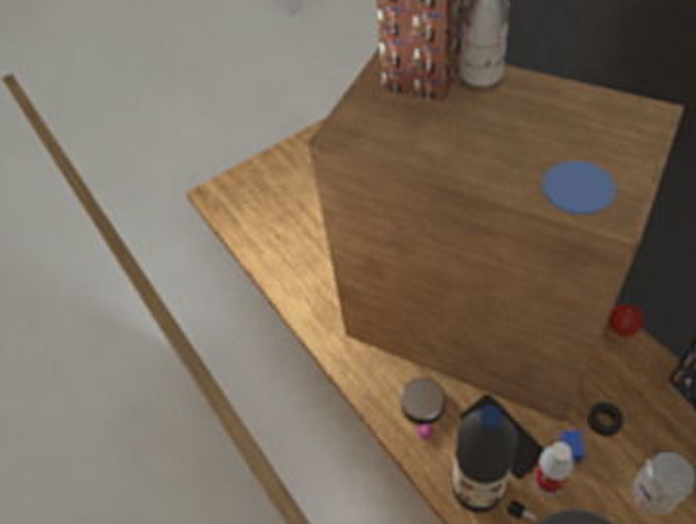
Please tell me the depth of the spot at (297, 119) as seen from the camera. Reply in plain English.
Roughly 2.71 metres.

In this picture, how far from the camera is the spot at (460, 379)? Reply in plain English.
The camera is 1.28 metres from the spot at (460, 379).

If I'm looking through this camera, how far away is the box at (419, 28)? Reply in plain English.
About 0.89 metres from the camera.

